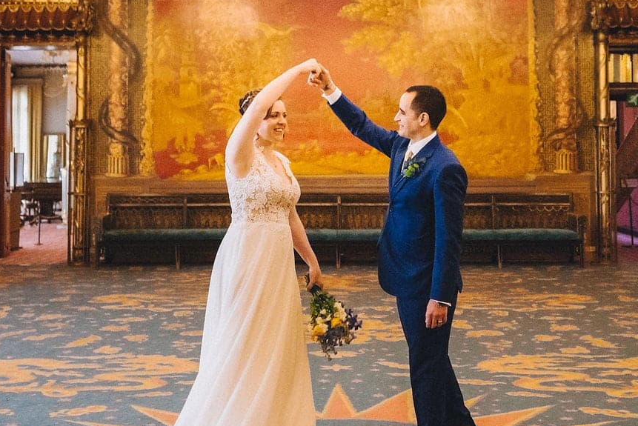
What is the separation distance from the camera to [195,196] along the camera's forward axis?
41.5 feet

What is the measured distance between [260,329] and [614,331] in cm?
440

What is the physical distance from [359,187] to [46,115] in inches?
522

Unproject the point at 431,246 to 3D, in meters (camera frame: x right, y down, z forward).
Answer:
(0.47, 0.13, 4.03)

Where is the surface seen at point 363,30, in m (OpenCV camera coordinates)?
(0.59, -2.42, 12.59)

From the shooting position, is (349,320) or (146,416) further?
(146,416)

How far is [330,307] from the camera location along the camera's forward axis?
4156mm

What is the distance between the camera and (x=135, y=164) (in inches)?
502

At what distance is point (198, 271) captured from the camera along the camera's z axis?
11896 millimetres

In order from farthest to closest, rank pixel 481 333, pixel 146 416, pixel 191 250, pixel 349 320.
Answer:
1. pixel 191 250
2. pixel 481 333
3. pixel 146 416
4. pixel 349 320

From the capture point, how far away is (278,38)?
12.6 metres

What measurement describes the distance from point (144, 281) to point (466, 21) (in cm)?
537

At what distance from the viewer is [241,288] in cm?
401

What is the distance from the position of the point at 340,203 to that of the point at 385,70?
1.85m

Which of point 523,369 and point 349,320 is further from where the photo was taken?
point 523,369

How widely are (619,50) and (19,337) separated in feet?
28.4

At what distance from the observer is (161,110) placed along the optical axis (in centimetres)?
1271

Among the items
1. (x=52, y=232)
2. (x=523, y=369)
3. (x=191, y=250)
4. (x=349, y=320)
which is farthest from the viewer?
(x=52, y=232)

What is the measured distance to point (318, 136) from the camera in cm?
1271

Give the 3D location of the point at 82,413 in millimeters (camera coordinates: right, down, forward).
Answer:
(-1247, 1047, 5240)

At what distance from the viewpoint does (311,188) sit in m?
12.6

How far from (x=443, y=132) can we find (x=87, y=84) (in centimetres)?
473
